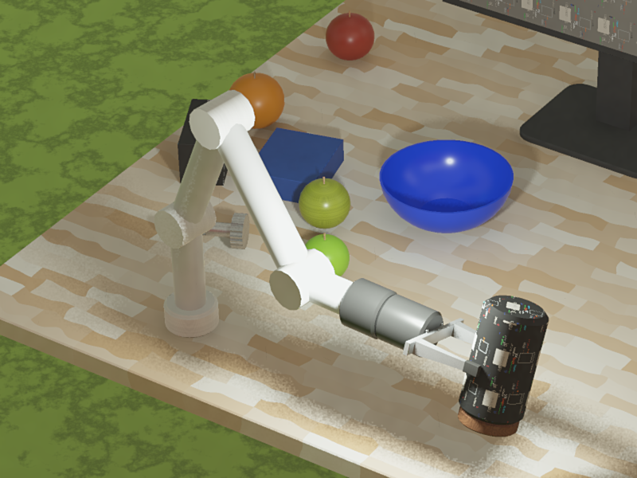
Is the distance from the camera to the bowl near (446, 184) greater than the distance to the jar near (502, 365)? Yes
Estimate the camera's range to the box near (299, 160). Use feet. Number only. 11.4
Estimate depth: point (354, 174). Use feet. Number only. 11.5
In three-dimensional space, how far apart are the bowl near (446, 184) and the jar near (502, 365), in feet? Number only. 2.3
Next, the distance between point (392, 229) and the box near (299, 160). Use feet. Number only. 0.6
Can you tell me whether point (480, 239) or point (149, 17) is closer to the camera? point (480, 239)
